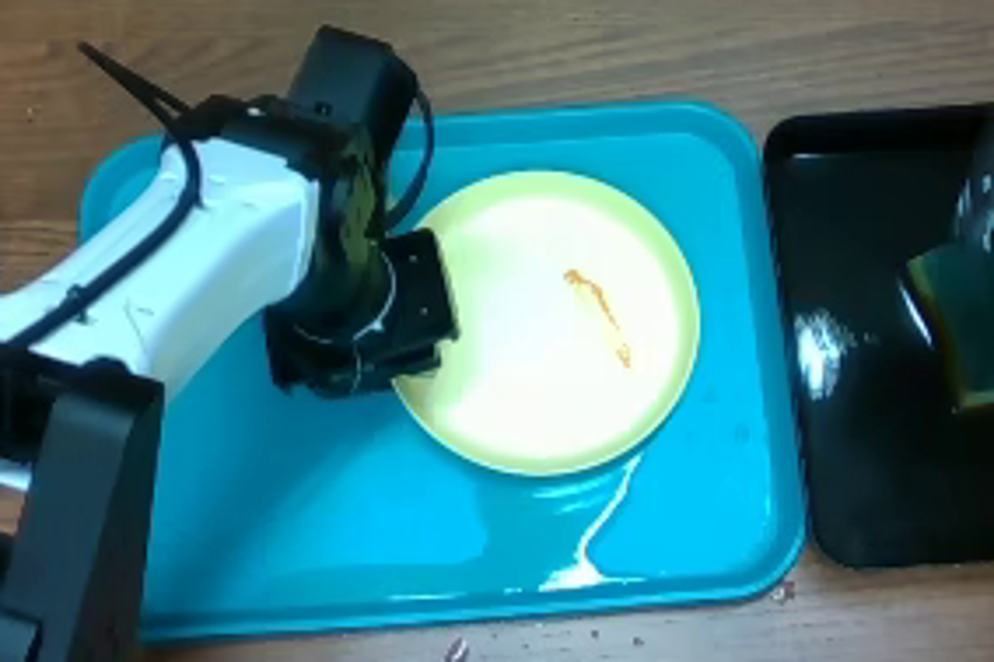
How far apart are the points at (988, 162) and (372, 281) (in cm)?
29.9
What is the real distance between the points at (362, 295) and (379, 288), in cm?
1.5
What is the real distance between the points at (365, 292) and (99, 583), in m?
0.317
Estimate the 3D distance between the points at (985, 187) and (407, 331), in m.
0.292
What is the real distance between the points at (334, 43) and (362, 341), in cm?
15.4
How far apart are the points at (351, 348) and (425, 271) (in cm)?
5.7
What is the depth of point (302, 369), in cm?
82.8
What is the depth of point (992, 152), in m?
0.749
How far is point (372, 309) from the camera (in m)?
0.796
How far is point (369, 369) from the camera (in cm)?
82.7
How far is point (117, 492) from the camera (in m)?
0.472
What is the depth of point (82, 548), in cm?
47.1
